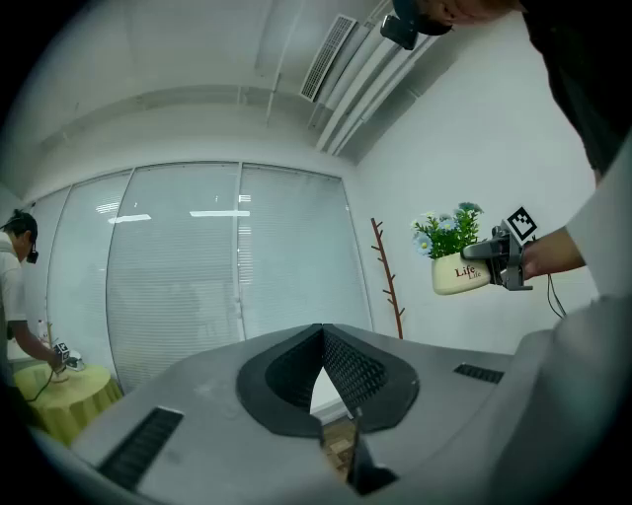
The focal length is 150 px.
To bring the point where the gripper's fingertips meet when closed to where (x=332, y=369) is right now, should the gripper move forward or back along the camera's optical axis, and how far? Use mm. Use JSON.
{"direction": "back", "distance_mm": 23}

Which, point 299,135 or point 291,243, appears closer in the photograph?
point 291,243

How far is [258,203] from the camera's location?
1.067m

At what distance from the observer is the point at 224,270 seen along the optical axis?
33.99 inches

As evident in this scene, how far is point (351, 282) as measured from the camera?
4.035ft

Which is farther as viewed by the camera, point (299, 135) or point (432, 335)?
point (299, 135)

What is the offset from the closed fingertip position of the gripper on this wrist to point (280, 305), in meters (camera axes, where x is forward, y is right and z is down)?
(0.848, -0.257, 0.308)

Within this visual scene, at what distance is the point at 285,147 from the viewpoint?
129.0cm

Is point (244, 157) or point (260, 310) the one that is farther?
point (244, 157)

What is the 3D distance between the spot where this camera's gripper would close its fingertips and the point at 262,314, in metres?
0.936

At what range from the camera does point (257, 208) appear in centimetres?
105.7

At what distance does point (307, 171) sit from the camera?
1320mm

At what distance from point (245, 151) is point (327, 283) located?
1347 mm

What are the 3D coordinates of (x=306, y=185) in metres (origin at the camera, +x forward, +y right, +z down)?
(1.297, -0.103, -0.607)

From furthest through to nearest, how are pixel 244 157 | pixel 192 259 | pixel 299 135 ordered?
pixel 299 135, pixel 244 157, pixel 192 259

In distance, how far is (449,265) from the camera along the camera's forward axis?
0.868 feet

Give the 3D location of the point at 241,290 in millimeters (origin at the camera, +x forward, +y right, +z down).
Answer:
(880, -490, 248)

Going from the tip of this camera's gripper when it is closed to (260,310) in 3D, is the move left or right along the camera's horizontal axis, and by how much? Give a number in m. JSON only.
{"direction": "left", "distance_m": 0.382}

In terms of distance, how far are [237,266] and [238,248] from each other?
128 mm

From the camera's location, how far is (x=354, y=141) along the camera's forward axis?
169.7 centimetres

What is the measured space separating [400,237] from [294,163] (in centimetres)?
118.5

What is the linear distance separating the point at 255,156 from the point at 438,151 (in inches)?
58.64

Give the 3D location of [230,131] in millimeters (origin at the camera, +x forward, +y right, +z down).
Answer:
(1072, -834, -1153)

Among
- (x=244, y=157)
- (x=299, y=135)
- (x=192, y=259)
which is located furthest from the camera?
(x=299, y=135)

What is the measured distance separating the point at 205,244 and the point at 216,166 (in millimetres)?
669

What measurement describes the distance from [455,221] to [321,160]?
1516 mm

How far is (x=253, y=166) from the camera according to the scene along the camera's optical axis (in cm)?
112.2
